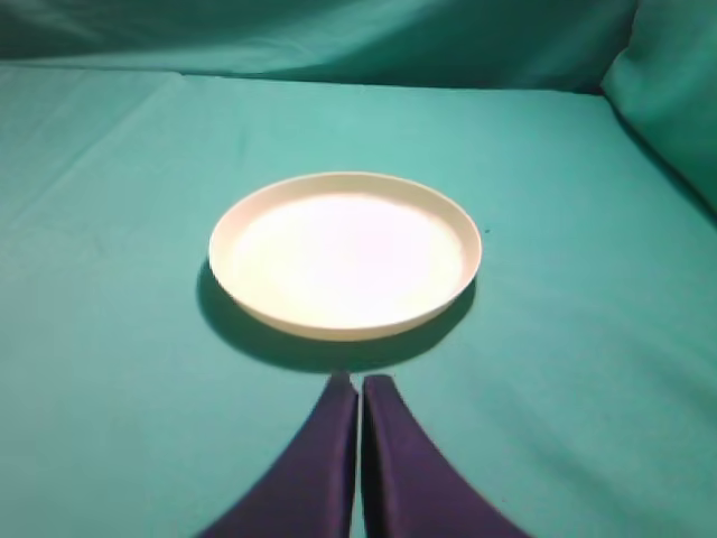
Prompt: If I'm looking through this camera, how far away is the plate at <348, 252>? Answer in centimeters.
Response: The plate at <348, 252> sits about 39.7 cm away.

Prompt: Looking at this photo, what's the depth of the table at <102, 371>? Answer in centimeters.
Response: I'd say 30.8 cm.

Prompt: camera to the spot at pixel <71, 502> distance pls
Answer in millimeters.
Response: Roughly 247 mm.

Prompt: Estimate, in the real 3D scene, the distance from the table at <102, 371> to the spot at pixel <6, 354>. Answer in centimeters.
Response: I'd say 6.1 cm.

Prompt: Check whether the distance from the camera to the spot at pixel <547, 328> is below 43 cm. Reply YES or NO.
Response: YES

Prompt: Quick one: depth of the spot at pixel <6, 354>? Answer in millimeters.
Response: It's 317 mm away.

